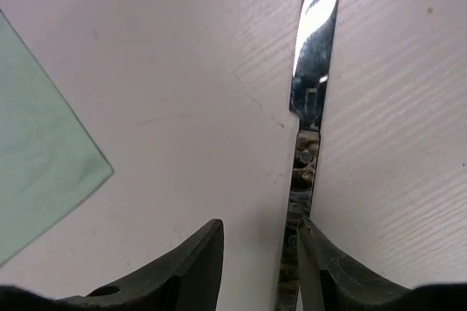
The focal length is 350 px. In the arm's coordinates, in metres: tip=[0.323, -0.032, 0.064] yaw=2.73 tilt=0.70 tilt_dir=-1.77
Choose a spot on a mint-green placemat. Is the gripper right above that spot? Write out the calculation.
Mint-green placemat: pixel (48, 165)
Spot straight below the gripper: (276, 200)
Offset right in the image: about -0.139 m
Offset up in the image: about 0.019 m
Image right, in the arm's axes = (cos(yaw), sin(yaw)) = (cos(2.73), sin(2.73)) = (-0.916, 0.400)
Image up, in the arm's axes = (-sin(yaw), cos(yaw)) = (-0.400, -0.916)
Move = offset right * image right + offset up * image up = -0.139 * (-0.916, 0.400) + 0.019 * (-0.400, -0.916) = (0.120, -0.073) m
Target = tip + move = (0.323, -0.032) + (0.120, -0.073) = (0.443, -0.105) m
Distance to move = sqrt(0.120^2 + (-0.073)^2) = 0.140 m
Lined up (within 0.02 m)? 0.140 >= 0.02, so no
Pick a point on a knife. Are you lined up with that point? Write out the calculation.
Knife: pixel (317, 18)
Spot straight below the gripper: (276, 200)
Offset right in the image: about 0.022 m
Offset up in the image: about 0.092 m
Image right, in the arm's axes = (cos(yaw), sin(yaw)) = (cos(2.73), sin(2.73)) = (-0.916, 0.400)
Image up, in the arm's axes = (-sin(yaw), cos(yaw)) = (-0.400, -0.916)
Move = offset right * image right + offset up * image up = 0.022 * (-0.916, 0.400) + 0.092 * (-0.400, -0.916) = (-0.057, -0.075) m
Target = tip + move = (0.323, -0.032) + (-0.057, -0.075) = (0.266, -0.107) m
Distance to move = sqrt((-0.057)^2 + (-0.075)^2) = 0.094 m
Lined up (within 0.02 m)? 0.094 >= 0.02, so no
